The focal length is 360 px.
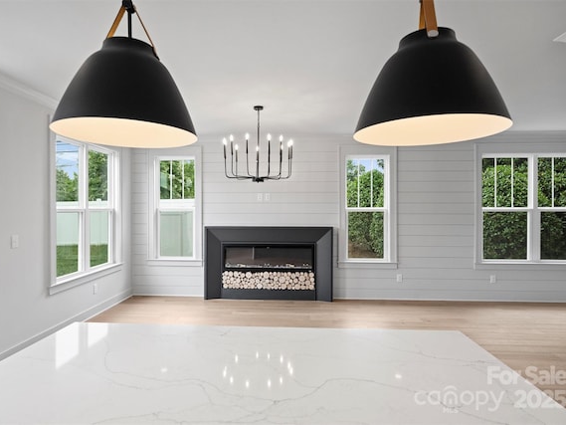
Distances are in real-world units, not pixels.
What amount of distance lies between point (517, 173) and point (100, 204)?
6082mm

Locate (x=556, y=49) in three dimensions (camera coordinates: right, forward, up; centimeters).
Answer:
(202, 274, 120)

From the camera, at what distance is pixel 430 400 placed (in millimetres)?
931

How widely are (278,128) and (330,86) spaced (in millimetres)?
1823

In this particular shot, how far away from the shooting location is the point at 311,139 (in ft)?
18.2

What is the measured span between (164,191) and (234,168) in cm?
119

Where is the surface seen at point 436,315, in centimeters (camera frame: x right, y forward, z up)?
(200, 479, -134)

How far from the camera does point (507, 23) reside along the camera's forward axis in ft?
7.66

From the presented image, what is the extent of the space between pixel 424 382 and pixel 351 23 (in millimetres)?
2105

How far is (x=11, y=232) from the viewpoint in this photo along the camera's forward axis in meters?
3.24

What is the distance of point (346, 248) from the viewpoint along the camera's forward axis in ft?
18.3

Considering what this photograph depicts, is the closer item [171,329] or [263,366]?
[263,366]

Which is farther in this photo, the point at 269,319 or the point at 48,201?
the point at 269,319

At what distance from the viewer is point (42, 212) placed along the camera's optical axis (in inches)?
144

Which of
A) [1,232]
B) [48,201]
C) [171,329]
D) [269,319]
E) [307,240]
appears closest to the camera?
[171,329]

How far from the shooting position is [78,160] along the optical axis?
14.3 feet

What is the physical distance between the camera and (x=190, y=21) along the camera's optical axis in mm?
2242

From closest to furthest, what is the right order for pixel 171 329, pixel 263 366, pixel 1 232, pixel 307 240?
pixel 263 366 → pixel 171 329 → pixel 1 232 → pixel 307 240

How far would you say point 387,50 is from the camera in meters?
2.68

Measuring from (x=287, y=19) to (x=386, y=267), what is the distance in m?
4.16

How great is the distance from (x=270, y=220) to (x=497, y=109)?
4795 millimetres

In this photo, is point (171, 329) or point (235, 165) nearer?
point (171, 329)

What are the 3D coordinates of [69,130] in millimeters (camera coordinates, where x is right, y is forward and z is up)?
(-703, 1166, 268)
